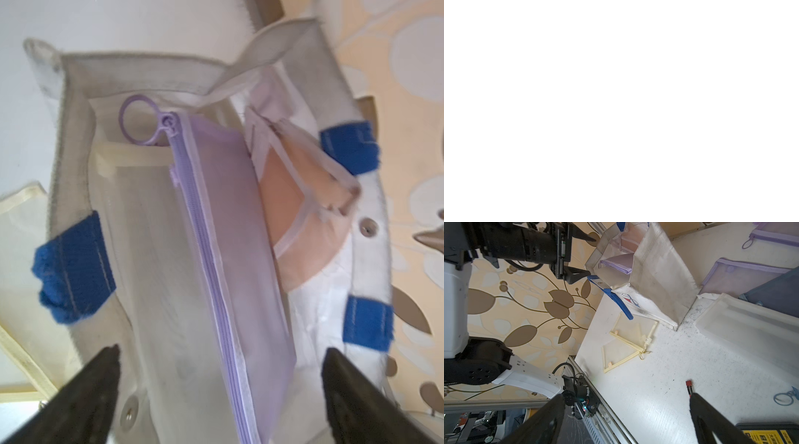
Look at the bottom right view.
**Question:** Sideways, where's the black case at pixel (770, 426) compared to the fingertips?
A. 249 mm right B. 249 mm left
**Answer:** A

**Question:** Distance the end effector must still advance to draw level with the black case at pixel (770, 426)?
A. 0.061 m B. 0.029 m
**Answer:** A

